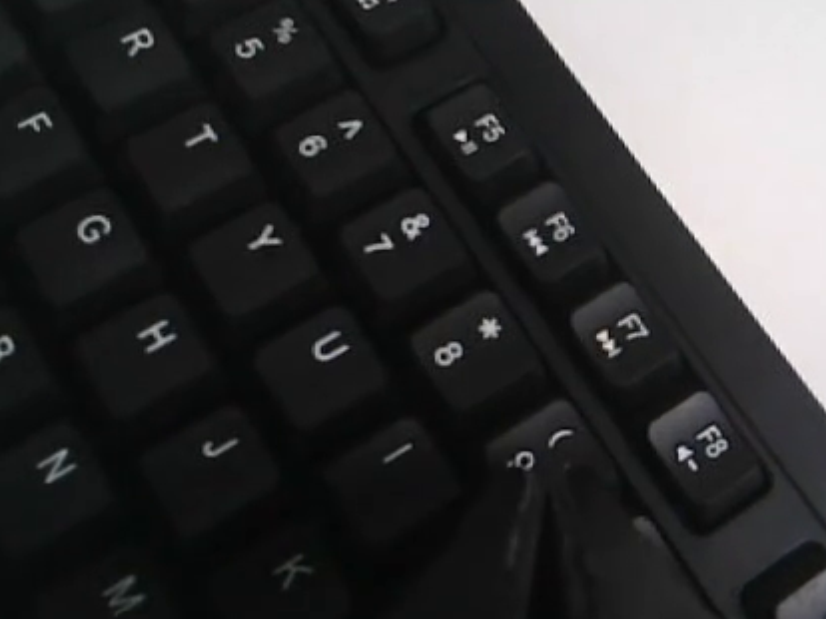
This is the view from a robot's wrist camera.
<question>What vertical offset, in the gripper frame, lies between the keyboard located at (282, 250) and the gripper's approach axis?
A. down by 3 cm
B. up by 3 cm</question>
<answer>B</answer>
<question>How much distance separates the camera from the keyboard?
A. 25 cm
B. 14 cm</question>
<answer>B</answer>
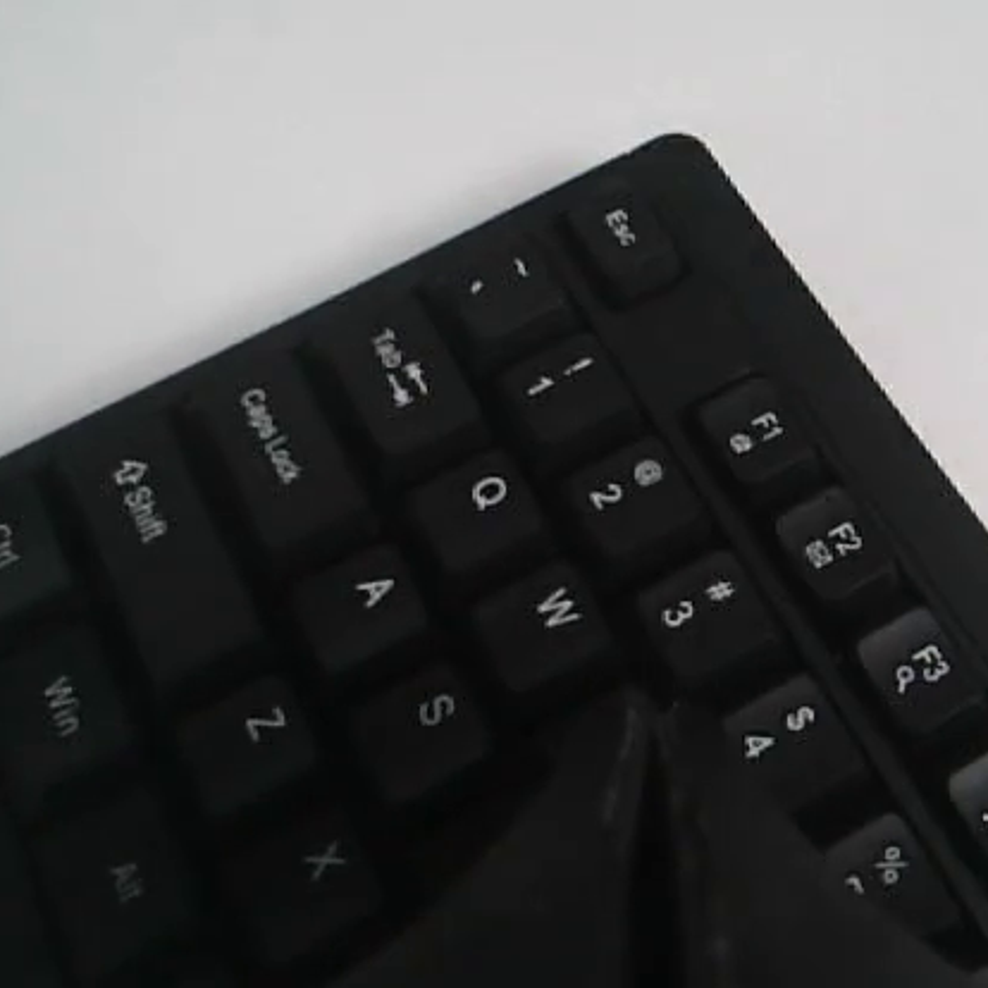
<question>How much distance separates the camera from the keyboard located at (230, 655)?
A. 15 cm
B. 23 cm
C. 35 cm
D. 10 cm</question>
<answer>A</answer>
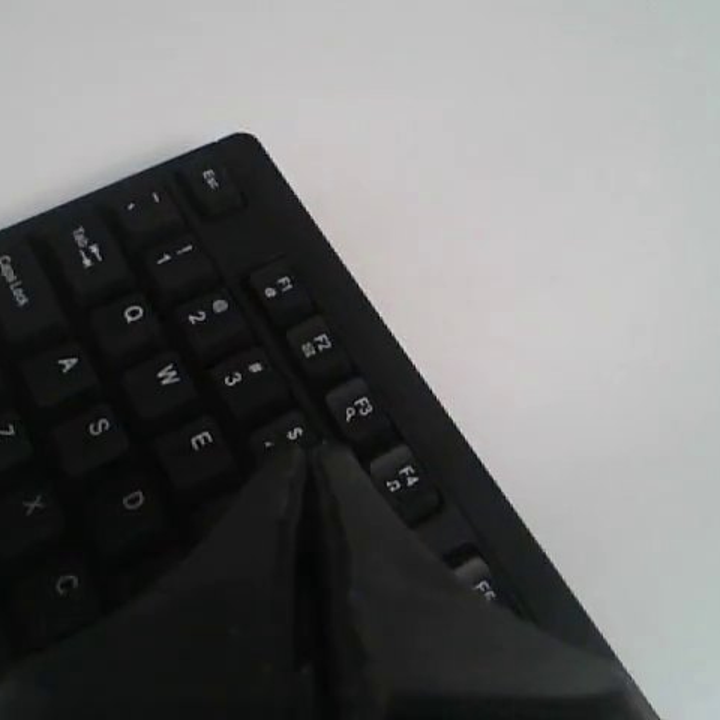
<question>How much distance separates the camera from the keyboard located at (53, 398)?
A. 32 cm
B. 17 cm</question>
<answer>B</answer>
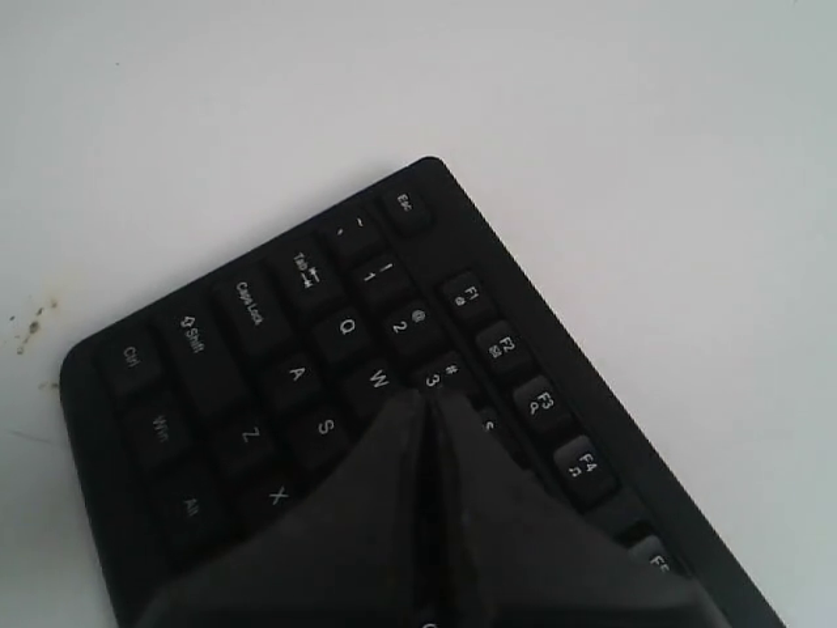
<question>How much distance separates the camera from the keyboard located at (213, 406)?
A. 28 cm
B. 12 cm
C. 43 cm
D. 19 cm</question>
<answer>D</answer>
